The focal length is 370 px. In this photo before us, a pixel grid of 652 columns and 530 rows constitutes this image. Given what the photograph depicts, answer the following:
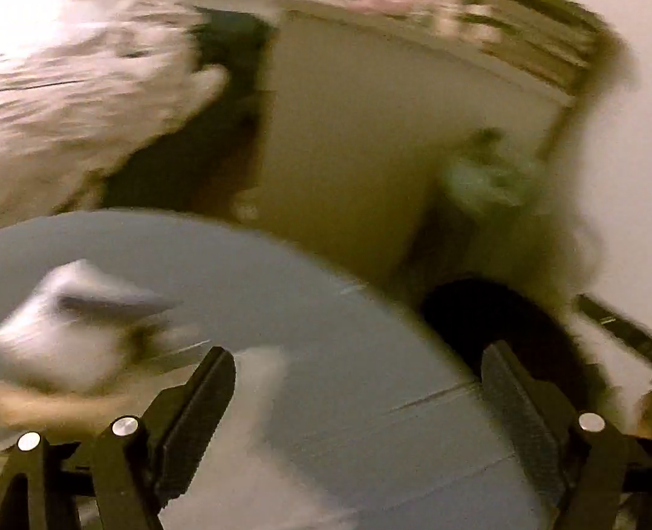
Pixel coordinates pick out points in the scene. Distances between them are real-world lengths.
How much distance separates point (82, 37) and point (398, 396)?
1726 mm

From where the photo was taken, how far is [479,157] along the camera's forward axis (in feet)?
1.991

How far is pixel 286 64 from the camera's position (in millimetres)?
579

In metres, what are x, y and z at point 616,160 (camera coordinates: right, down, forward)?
(0.508, -0.184, 0.492)

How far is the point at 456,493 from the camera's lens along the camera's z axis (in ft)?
0.653

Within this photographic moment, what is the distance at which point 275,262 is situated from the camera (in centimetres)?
32.5

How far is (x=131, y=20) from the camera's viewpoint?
1.118 metres

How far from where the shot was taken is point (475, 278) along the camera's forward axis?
0.480 meters

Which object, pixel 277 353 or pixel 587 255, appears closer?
pixel 277 353

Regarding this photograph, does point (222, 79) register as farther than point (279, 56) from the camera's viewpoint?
Yes

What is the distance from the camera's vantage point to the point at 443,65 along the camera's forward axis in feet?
1.854

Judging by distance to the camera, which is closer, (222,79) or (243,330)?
(243,330)

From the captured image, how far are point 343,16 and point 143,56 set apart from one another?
2.890 ft

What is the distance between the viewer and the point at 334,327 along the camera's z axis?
0.942 ft

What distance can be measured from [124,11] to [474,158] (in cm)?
156.8

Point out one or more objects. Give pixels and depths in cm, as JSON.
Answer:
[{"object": "green jug", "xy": [488, 180], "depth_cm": 53.9}, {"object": "white sheet", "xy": [259, 459], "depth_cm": 19.8}, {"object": "round grey table", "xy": [306, 285], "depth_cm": 31.4}, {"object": "black bin", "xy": [494, 325], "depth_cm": 51.0}, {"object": "pale cabinet", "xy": [367, 139], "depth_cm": 66.9}]

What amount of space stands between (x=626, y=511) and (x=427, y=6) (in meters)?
1.055

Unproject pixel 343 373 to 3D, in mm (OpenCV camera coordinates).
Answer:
(12, 77, 258)
